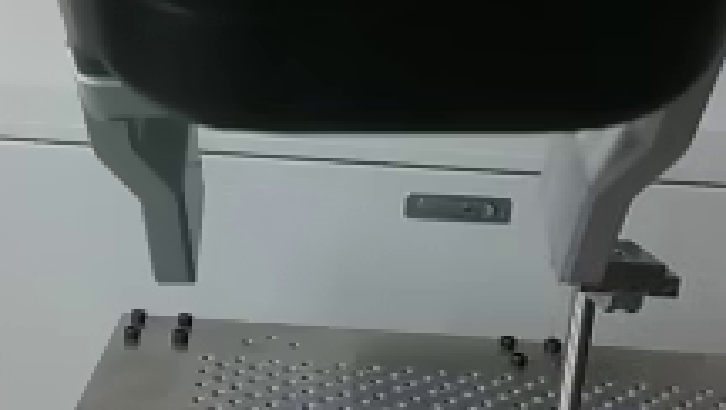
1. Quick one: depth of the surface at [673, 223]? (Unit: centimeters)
113.6 cm
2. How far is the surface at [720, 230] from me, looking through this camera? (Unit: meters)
1.139 m
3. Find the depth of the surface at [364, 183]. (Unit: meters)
1.115 m
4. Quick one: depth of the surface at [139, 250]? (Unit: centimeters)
111.3 cm
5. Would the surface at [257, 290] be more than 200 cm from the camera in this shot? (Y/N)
N
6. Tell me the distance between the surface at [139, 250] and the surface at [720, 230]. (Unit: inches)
25.0 in
